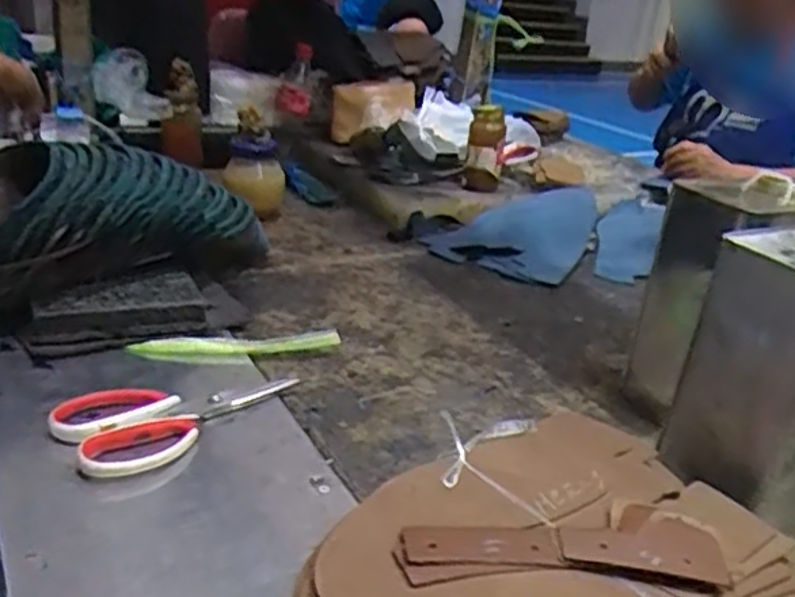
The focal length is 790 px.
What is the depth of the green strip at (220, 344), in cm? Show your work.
Edge pixels: (128, 351), (341, 339)
Physical size ≈ 21.6 cm
Size in pixels = sqrt((341 - 128)^2 + (351 - 339)^2) = 213 px
Distance = focal length * physical size / size in pixels = 790 * 21.6 / 213 = 80.1 cm
